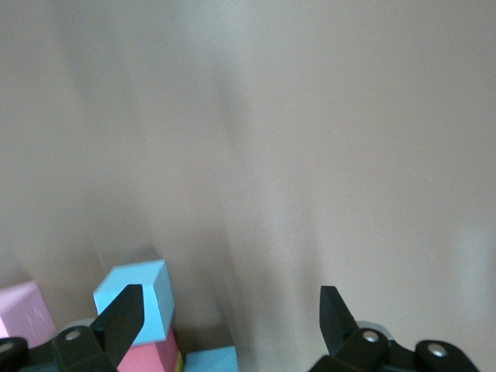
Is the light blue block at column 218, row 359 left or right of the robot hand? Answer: left
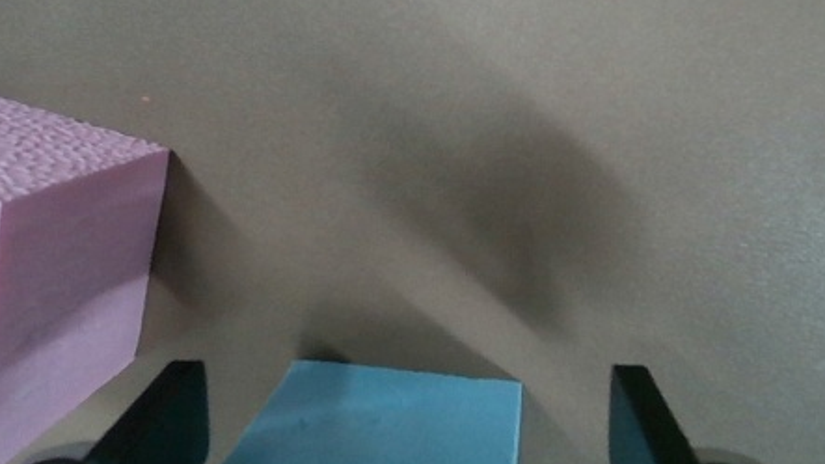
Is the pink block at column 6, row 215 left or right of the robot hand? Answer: left
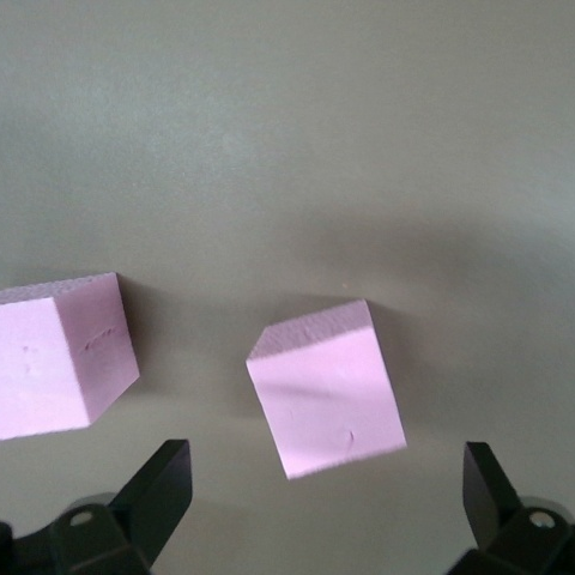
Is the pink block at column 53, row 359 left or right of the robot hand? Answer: left
